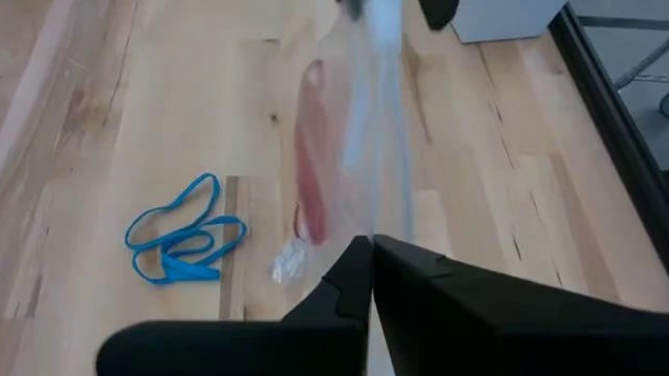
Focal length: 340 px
Input: Compute the depth of the surface at <559, 31> in camera coordinates.
Output: 15.3 inches
Input: Which one is closer up, the surface at <223, 255> or the surface at <628, 183>?
Output: the surface at <223, 255>
Input: Guess how far the surface at <543, 117> is from the lens.
Output: 13.4 inches
Input: Tell me the distance from the viewpoint to the surface at <536, 24>.
Output: 14.6 inches
